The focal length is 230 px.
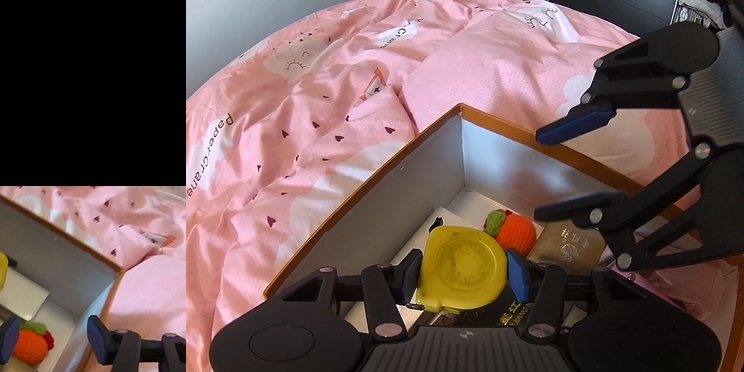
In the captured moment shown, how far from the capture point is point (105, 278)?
0.242 m

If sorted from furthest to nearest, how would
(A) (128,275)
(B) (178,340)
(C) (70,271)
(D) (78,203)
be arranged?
(D) (78,203) > (A) (128,275) > (C) (70,271) > (B) (178,340)

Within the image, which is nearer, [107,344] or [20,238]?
[107,344]

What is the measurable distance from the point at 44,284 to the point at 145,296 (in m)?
0.129

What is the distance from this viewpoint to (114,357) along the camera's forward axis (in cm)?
9.9

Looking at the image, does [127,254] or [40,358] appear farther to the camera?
[127,254]

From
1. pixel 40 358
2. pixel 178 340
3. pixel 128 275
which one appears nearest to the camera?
pixel 178 340

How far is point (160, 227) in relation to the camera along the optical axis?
0.477 m

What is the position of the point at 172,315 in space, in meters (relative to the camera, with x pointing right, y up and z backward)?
(0.095, -0.043, -0.256)

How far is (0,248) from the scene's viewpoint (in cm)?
26.7

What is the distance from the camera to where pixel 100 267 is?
236 mm

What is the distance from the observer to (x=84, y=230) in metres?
0.366

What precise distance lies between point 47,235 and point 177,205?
1.744ft

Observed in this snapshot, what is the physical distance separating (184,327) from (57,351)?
0.152m

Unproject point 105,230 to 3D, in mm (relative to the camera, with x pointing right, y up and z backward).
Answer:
(22, 82, -385)

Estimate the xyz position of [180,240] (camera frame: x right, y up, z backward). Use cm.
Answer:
(20.8, 8.6, -50.0)

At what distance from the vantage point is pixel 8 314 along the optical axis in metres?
0.248

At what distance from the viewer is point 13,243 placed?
255 millimetres

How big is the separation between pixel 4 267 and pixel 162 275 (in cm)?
22.6

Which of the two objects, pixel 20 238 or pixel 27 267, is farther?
pixel 27 267

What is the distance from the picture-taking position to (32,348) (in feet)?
0.724

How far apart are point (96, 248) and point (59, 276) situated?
0.114 metres

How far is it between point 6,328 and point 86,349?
0.261ft
